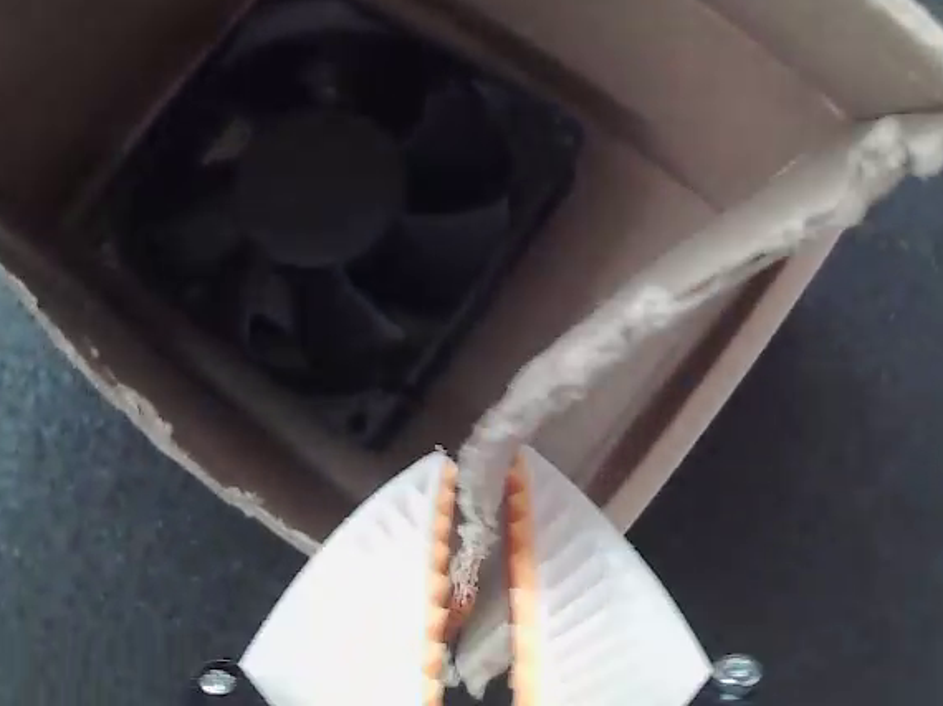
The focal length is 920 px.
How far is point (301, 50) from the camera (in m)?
0.23
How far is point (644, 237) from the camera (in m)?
0.24
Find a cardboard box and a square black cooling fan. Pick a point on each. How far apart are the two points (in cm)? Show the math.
Cardboard box: pixel (717, 177), depth ≈ 22.6 cm
Square black cooling fan: pixel (335, 192), depth ≈ 21.7 cm
Gap in the image plane ≈ 9.7 cm
Depth gap = 22.6 − 21.7 = 0.9 cm
Total distance = √(gap in the image plane² + depth gap²) = √(9.7² + 0.9²) = 9.7 cm
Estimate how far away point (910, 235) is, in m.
0.24
